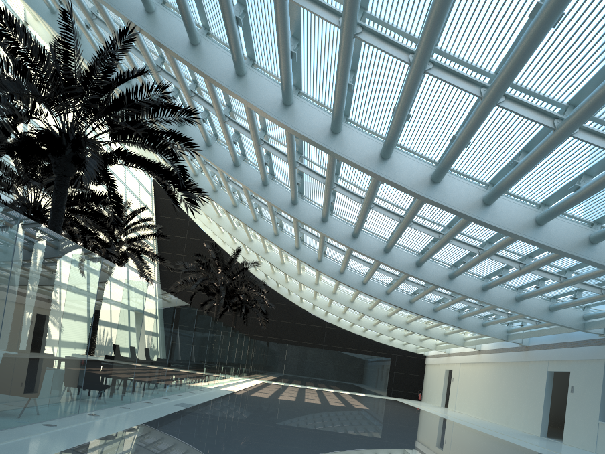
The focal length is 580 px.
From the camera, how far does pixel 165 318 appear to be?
14478 mm

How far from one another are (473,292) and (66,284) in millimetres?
10931

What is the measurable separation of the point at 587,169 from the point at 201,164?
1367cm

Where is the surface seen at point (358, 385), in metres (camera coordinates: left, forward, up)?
(-3.73, 37.95, -10.52)

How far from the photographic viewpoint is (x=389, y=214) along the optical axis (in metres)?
13.4

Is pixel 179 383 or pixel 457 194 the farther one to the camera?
pixel 179 383

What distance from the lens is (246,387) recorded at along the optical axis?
2690 cm

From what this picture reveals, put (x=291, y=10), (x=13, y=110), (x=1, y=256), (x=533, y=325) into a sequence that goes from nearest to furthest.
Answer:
1. (x=1, y=256)
2. (x=291, y=10)
3. (x=13, y=110)
4. (x=533, y=325)

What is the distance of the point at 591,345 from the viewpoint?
16.7m

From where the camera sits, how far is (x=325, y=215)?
51.6 feet

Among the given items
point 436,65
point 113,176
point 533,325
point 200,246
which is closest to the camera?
point 436,65

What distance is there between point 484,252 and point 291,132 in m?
5.17

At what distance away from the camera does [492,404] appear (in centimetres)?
2429

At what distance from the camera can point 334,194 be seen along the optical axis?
15.0 m

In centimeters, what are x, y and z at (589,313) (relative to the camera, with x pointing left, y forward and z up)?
(-770, 1540, -230)

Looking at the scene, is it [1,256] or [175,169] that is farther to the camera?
[175,169]

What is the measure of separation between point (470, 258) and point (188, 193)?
7.45 meters

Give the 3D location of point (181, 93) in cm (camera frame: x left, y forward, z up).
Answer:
(304, 1568, 330)

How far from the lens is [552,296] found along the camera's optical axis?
1578cm

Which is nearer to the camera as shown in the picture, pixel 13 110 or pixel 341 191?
pixel 13 110

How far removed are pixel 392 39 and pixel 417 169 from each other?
3.16 metres

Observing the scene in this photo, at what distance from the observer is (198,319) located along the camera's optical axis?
18.6 meters

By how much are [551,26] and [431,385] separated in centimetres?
3369
